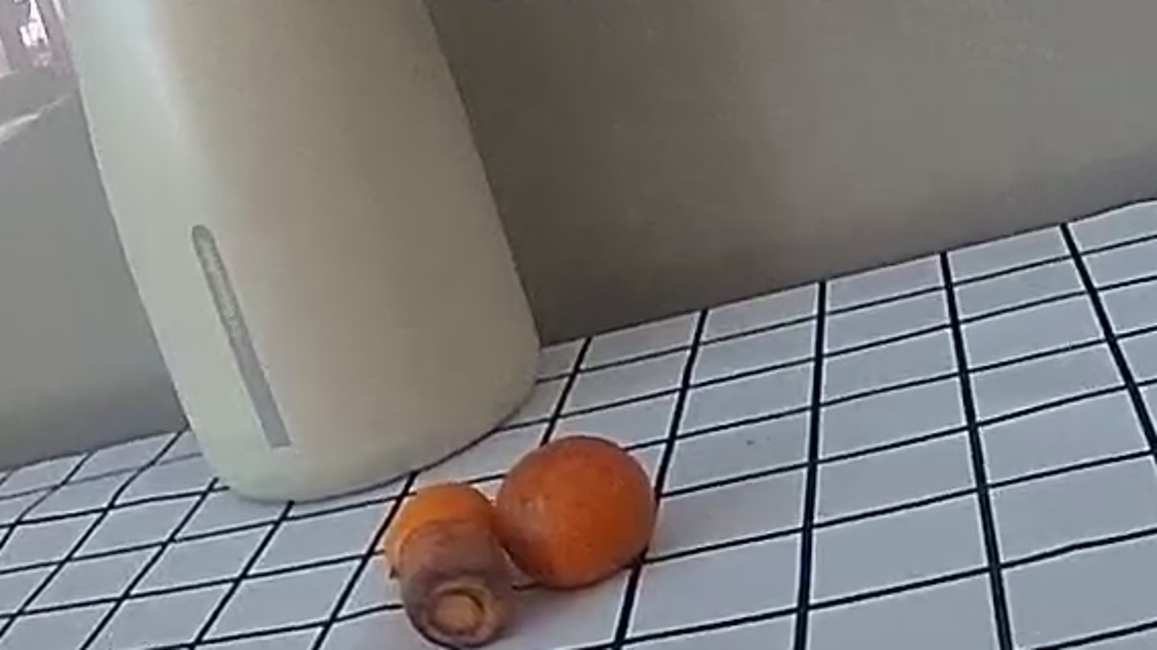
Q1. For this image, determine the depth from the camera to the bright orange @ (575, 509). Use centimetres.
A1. 39.9

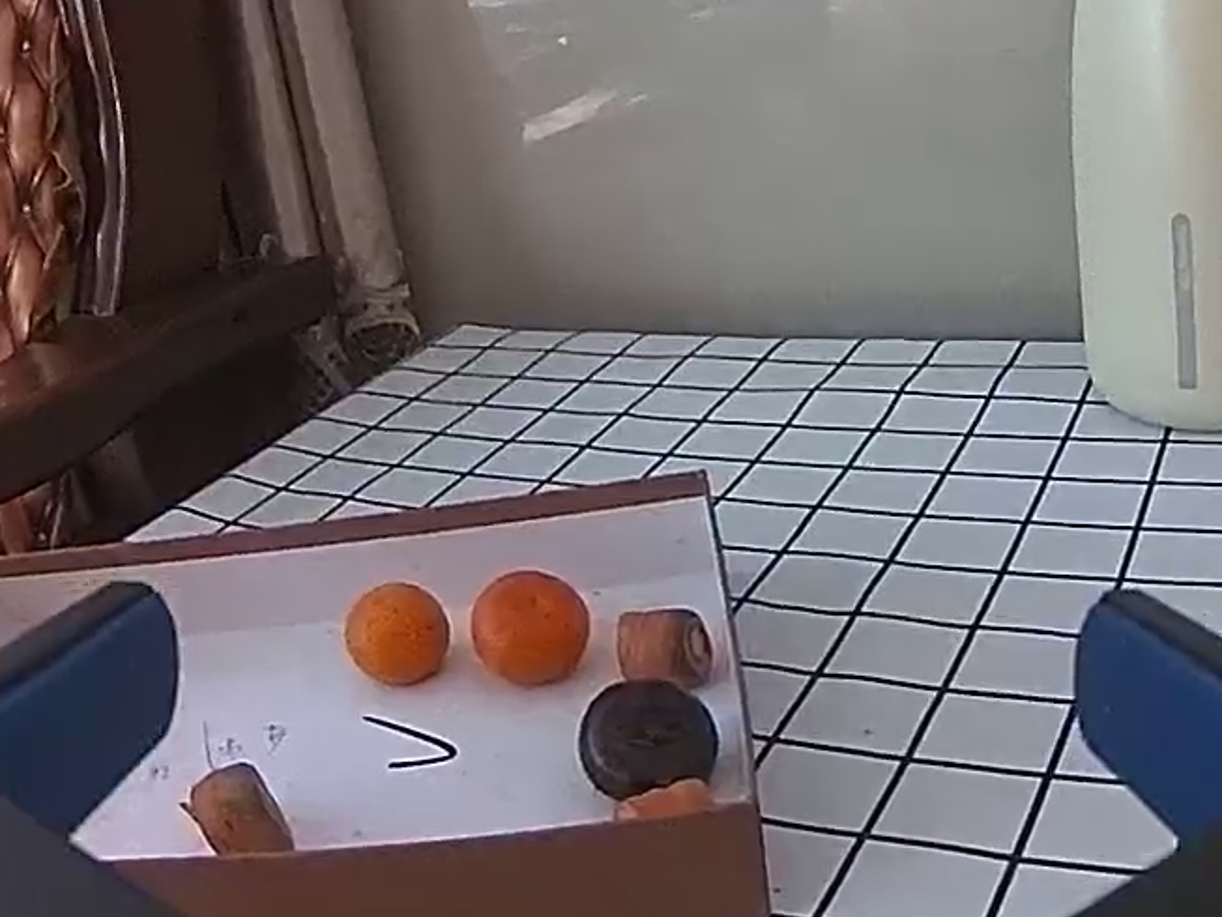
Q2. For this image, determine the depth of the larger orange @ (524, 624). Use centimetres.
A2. 49.2

